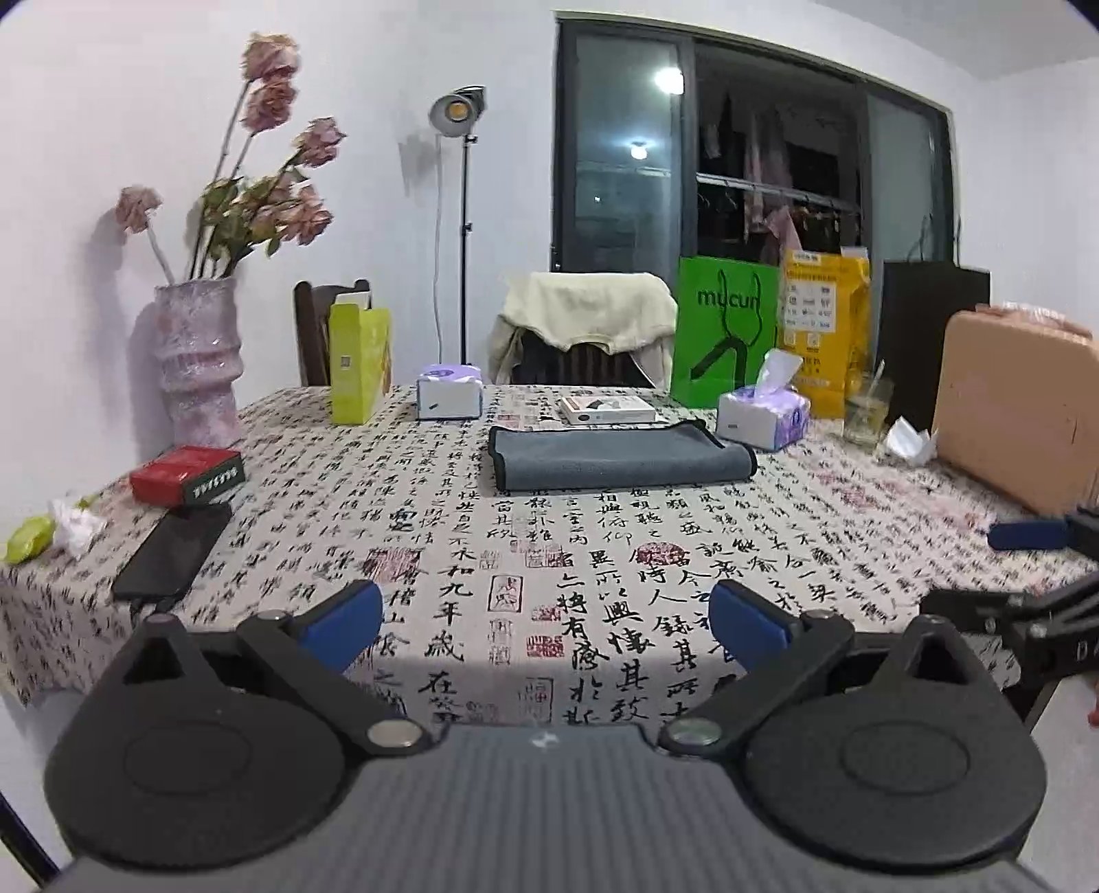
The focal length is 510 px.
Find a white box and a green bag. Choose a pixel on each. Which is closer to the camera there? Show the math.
White box: at (448, 392), depth ≈ 75.4 cm
Green bag: at (727, 323), depth ≈ 84.3 cm
Depths: 75.4 < 84.3
Closer: white box
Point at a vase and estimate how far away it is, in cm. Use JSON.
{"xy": [196, 348], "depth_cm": 55.0}
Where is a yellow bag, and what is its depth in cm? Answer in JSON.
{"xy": [825, 290], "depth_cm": 80.1}
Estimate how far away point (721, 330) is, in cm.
84.8
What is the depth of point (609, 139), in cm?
208.1
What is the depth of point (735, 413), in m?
0.684
